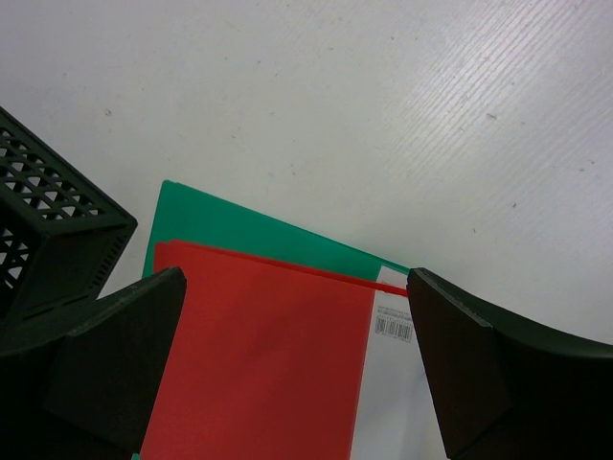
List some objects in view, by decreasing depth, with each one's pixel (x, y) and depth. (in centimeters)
- green book: [184, 213], 31.9 cm
- red book: [266, 358], 29.7 cm
- black plastic basket: [62, 238], 26.4 cm

